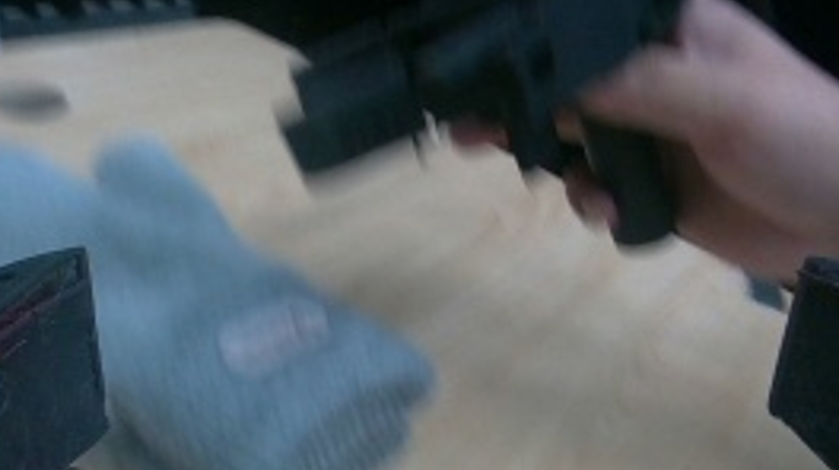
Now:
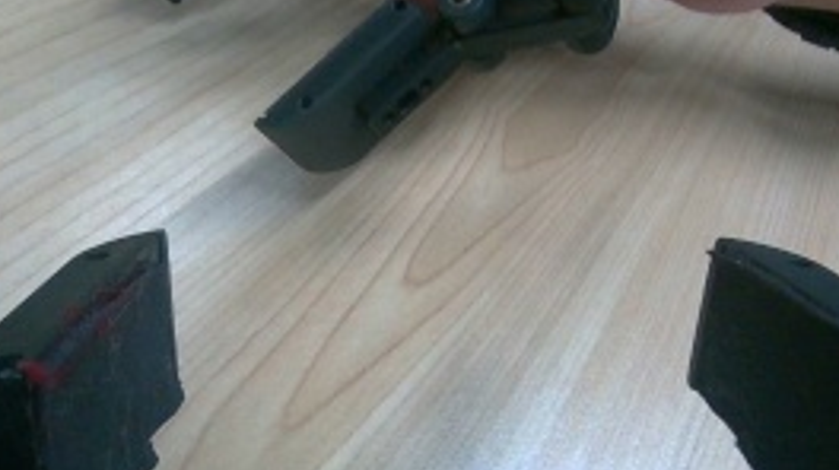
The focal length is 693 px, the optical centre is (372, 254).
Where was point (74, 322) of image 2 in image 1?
on the gripper
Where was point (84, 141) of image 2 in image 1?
out of view
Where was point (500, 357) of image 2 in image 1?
out of view
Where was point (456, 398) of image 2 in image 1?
out of view
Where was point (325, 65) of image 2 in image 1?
moved
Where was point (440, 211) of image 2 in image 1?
out of view
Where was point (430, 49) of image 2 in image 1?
moved
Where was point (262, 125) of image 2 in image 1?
moved
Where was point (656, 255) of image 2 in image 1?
out of view
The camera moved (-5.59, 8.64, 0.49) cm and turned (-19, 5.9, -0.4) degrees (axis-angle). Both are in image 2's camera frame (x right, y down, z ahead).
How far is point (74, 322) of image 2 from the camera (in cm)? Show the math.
Match in image 1: it moves with the camera, so can't triangulate
Depth by eye ≈ 7.1 cm
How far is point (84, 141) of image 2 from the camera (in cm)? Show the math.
Match in image 1: out of view, so can't triangulate
Depth by eye ≈ 17.2 cm
